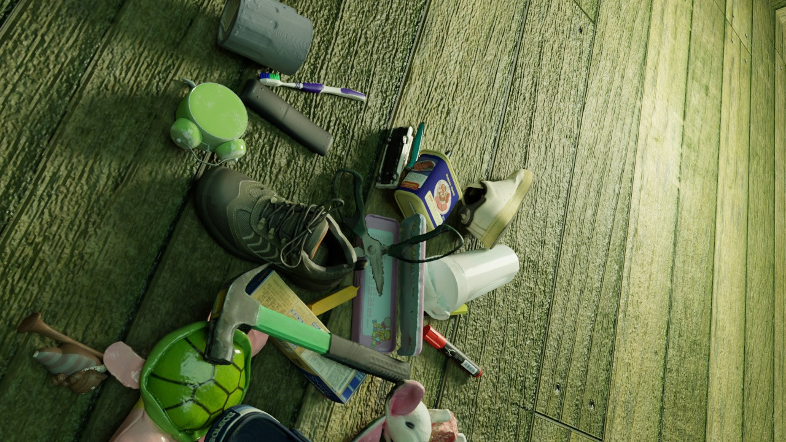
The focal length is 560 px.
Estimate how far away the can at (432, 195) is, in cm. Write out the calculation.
Opposite edges: (444, 153), (404, 216)
True size across the line of sight: about 12.2 cm
Size in pixels = sqrt((444 - 404)^2 + (216 - 153)^2) = 75 px
Distance = focal length * true size / size in pixels = 560 * 12.2 / 75 = 91.1 cm
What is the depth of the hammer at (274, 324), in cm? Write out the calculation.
Opposite edges: (206, 346), (409, 367)
True size across the line of sight: about 25.9 cm
Size in pixels = sqrt((409 - 206)^2 + (367 - 346)^2) = 204 px
Distance = focal length * true size / size in pixels = 560 * 25.9 / 204 = 71.1 cm
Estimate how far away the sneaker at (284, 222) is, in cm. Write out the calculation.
Opposite edges: (195, 190), (355, 266)
True size across the line of sight: about 22.3 cm
Size in pixels = sqrt((355 - 195)^2 + (266 - 190)^2) = 177 px
Distance = focal length * true size / size in pixels = 560 * 22.3 / 177 = 70.6 cm
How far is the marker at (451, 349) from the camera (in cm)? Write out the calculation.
Opposite edges: (423, 329), (480, 375)
True size across the line of sight: about 12.5 cm
Size in pixels = sqrt((480 - 423)^2 + (375 - 329)^2) = 73 px
Distance = focal length * true size / size in pixels = 560 * 12.5 / 73 = 95.9 cm
